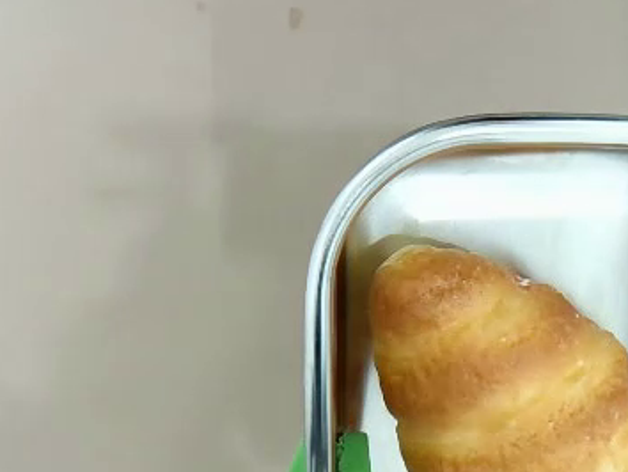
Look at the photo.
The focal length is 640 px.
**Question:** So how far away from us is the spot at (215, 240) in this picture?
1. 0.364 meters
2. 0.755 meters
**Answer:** 1.

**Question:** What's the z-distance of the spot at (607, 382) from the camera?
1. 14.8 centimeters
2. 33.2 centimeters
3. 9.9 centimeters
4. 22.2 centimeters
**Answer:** 1.

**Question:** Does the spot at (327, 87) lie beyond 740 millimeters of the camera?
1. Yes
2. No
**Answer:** 2.

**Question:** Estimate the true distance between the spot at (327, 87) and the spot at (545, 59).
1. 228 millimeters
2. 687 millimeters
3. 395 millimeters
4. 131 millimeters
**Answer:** 4.

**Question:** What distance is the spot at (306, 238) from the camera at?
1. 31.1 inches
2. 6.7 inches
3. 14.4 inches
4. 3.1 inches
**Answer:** 3.

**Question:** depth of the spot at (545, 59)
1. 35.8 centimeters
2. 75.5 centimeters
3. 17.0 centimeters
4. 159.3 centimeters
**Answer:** 1.

